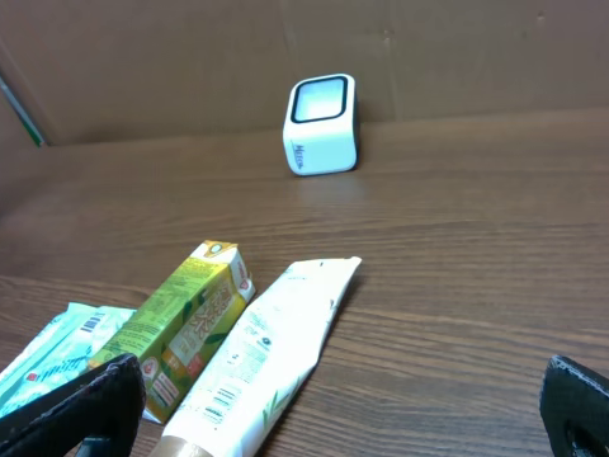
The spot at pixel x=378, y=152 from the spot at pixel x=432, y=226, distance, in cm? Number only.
18.7

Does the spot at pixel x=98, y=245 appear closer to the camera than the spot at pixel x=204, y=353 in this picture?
No.

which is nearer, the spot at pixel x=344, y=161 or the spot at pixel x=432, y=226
spot at pixel x=432, y=226

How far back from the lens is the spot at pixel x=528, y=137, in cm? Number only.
48.4

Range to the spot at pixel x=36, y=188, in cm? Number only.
76.0

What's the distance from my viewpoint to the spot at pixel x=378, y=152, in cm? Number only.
55.0

